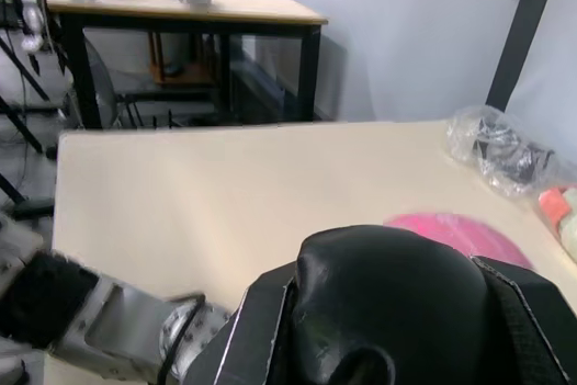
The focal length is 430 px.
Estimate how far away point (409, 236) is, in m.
0.083
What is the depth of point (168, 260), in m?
0.491
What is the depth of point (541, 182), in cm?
72.5
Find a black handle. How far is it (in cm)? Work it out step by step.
Location: (392, 325)
Opposite edges: (290, 324), (508, 347)
Apparent size = √((508 − 290)² + (347 − 324)²) = 219 px
Actual size ≈ 3.7 cm
Distance from the camera = focal length × actual size / apparent size = 430 × 3.7 / 219 = 7.3 cm
